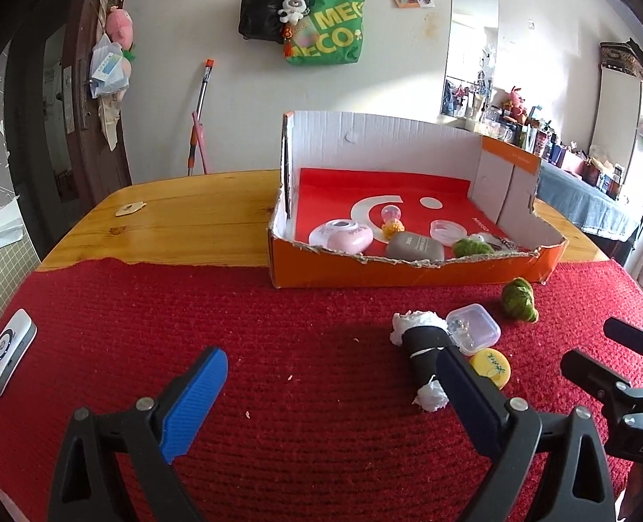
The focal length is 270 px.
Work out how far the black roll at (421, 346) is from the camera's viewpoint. 13.0 cm
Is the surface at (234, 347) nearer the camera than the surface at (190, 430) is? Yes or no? no
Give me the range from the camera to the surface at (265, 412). 11.9 cm
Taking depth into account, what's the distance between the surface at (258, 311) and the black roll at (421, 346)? 10.8 cm
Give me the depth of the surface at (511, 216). 26.6 cm
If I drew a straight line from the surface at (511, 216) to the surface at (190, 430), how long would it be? 36.4 cm
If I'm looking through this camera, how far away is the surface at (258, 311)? 17.6 cm
